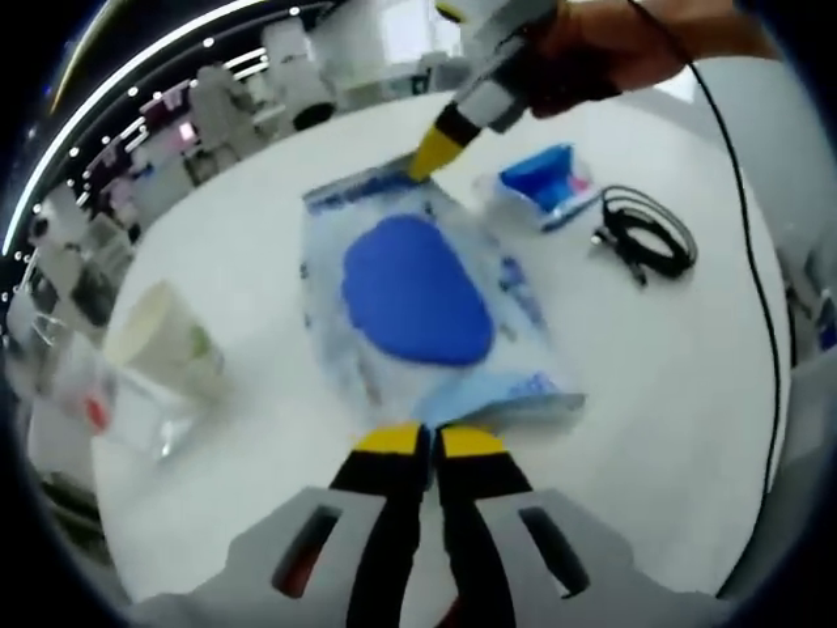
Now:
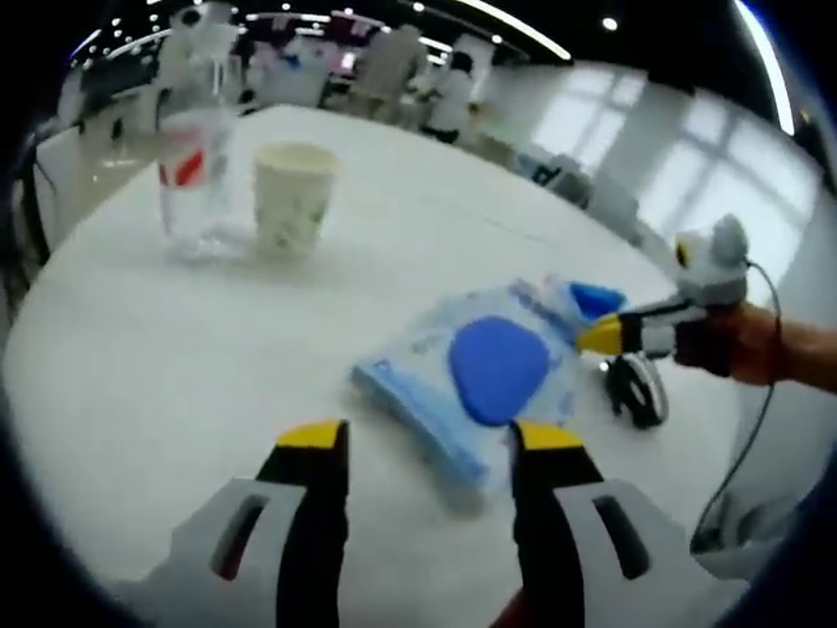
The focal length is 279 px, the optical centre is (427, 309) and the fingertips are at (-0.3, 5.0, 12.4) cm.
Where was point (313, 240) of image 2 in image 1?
[219, 367]
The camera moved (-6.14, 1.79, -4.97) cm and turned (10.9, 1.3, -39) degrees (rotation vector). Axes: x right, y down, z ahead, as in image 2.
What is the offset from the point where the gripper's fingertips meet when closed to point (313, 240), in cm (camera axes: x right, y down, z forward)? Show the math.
Match in image 1: (219, 367)
Lens distortion: too large to triangulate
Depth by eye ~ 20.3 cm
Right of the camera ~ -9.1 cm
Down from the camera ~ -5.5 cm
Offset = (right, down, depth) - fingertips = (-9.1, -5.5, 20.3) - (-0.3, 5.0, 12.4) = (-8.8, -10.5, 7.9) cm
If I closed now, would that point be between the fingertips? no
